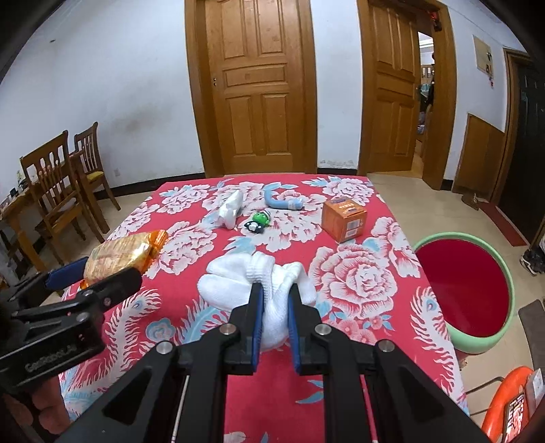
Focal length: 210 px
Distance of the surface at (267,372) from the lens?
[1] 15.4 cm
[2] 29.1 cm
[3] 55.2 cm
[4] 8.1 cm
1
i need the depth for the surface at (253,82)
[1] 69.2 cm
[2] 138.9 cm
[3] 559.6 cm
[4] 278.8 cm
2
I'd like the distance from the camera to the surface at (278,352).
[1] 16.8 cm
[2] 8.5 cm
1
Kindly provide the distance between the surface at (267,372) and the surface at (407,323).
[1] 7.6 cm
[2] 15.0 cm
2
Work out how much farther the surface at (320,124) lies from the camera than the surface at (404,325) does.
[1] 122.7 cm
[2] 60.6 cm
1
